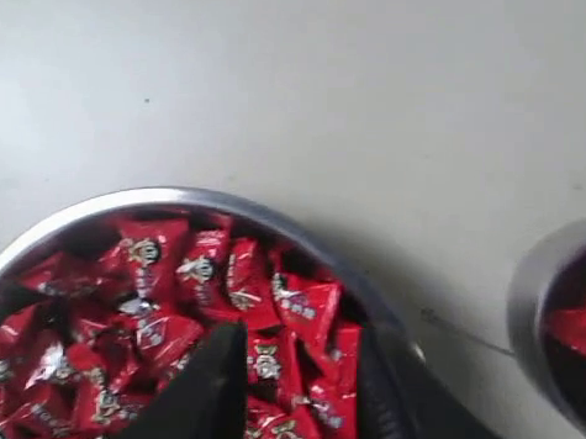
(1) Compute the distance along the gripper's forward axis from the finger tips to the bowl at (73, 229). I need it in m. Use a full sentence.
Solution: To be level with the bowl at (73, 229), the gripper must still advance 0.141 m.
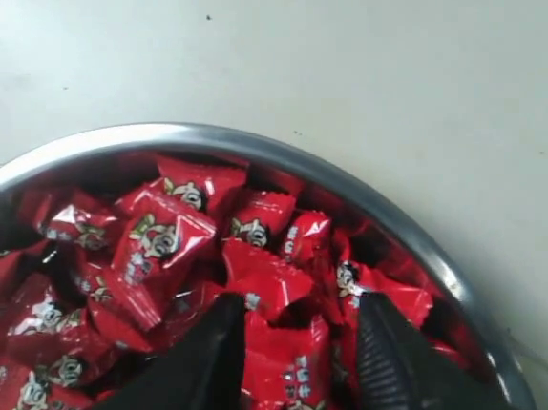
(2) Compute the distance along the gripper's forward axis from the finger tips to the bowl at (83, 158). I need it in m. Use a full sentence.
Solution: To be level with the bowl at (83, 158), the gripper must still advance 0.050 m.
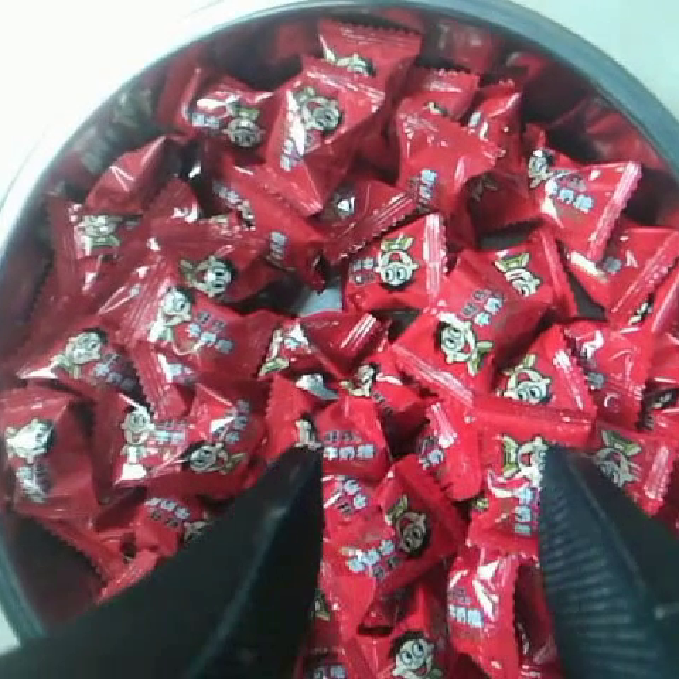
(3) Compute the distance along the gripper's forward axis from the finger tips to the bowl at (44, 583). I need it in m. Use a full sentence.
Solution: To be level with the bowl at (44, 583), the gripper must still advance 0.070 m.
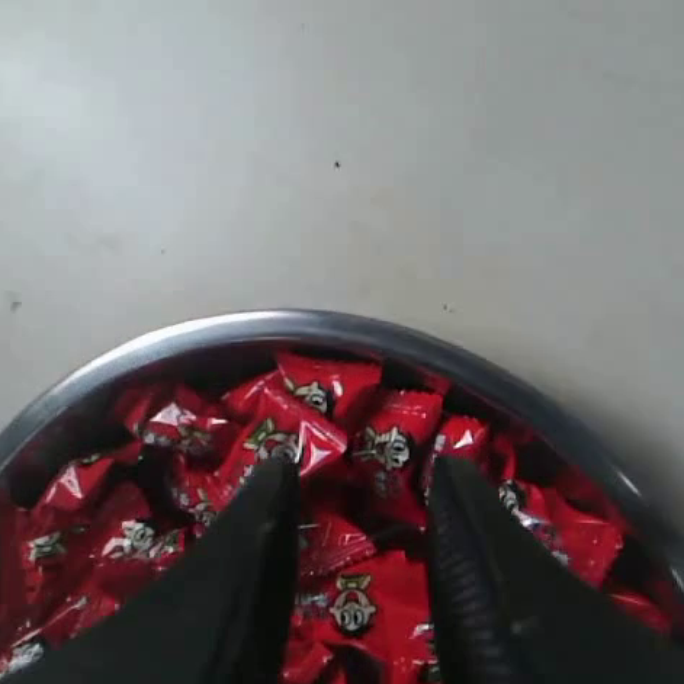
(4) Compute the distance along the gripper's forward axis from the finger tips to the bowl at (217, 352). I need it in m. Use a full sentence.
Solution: To be level with the bowl at (217, 352), the gripper must still advance 0.079 m.
